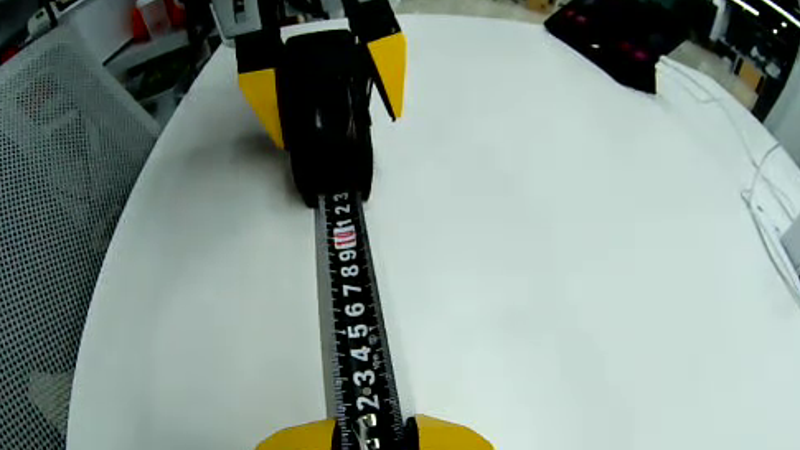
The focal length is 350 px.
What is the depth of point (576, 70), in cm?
34.3
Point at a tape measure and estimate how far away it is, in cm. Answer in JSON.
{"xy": [368, 416], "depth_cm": 11.7}
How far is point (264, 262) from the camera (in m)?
0.176
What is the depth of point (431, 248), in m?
0.179
